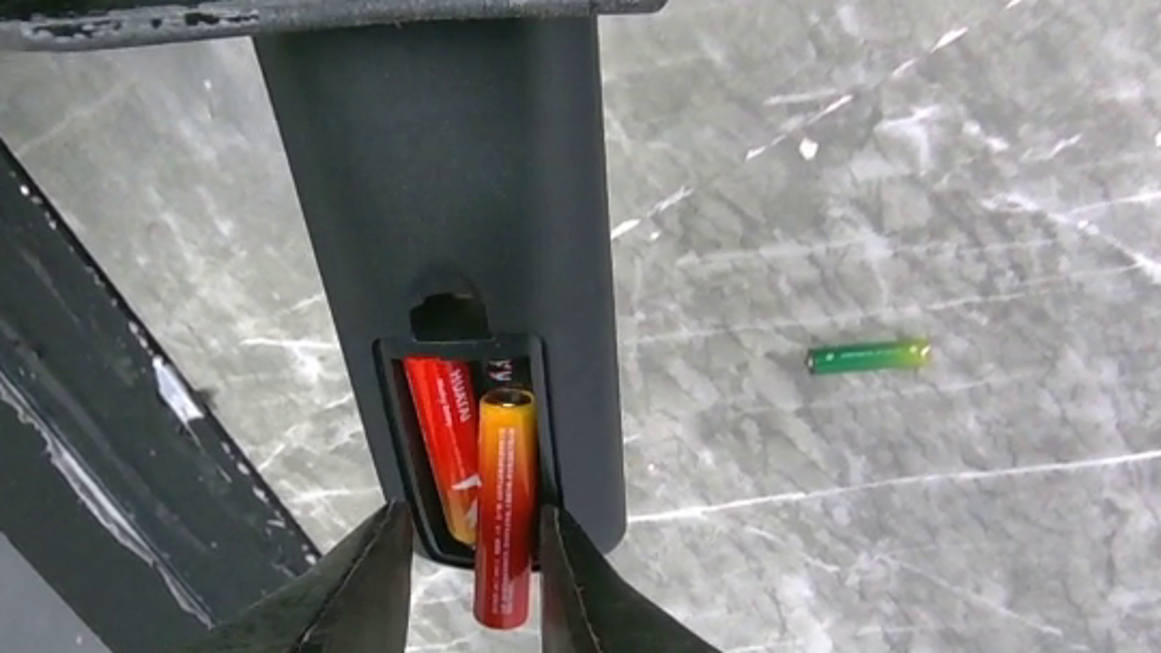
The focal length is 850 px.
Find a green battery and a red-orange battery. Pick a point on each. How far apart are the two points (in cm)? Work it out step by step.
Green battery: pixel (904, 355), depth ≈ 32.0 cm
Red-orange battery: pixel (439, 383), depth ≈ 13.5 cm
Offset across the image ≈ 16.4 cm
Depth offset = 32.0 - 13.5 = 18.5 cm
Straight-line distance = √(offset across the image² + depth offset²) = √(16.4² + 18.5²) = 24.7 cm
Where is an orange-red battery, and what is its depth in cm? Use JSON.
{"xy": [508, 454], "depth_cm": 13.9}
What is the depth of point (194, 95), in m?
0.31
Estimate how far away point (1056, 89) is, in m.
0.29
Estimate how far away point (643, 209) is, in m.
0.31
